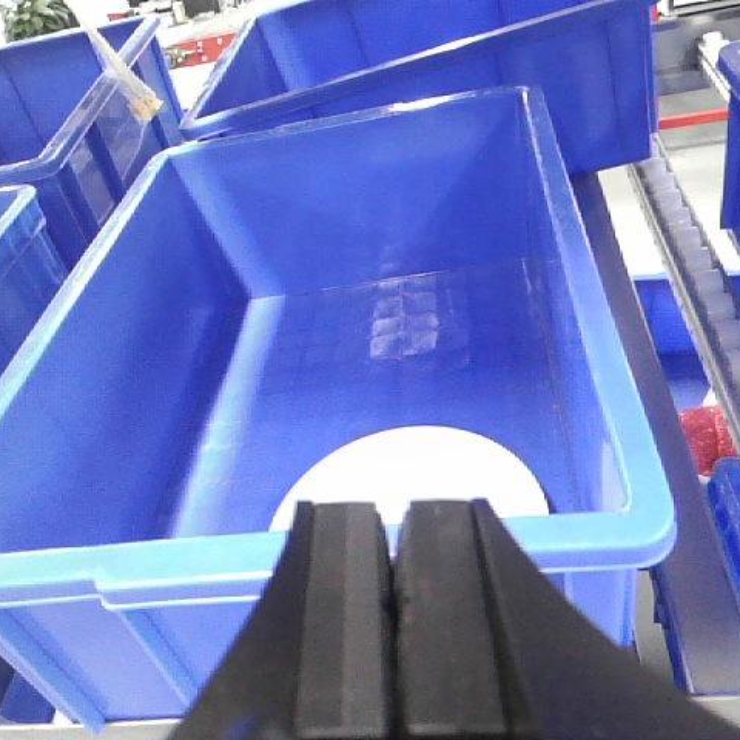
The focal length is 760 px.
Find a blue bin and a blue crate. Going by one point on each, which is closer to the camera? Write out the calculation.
Blue bin: pixel (319, 57), depth ≈ 108.6 cm
Blue crate: pixel (295, 292), depth ≈ 78.3 cm
Compare the depths: 78.3 < 108.6
Closer to the camera: blue crate
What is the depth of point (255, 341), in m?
0.728
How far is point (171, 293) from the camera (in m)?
0.660
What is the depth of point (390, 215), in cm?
73.0
